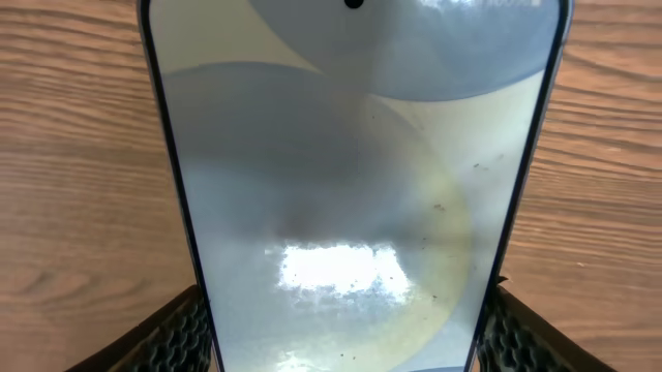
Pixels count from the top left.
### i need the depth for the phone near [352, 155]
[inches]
2.9 inches.

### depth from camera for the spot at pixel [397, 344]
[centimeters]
9.6 centimeters.

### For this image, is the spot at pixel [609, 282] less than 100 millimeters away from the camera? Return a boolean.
False

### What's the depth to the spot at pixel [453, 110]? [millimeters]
70 millimeters.

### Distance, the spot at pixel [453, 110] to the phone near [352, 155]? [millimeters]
23 millimeters.

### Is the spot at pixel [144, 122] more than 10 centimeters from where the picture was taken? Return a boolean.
True

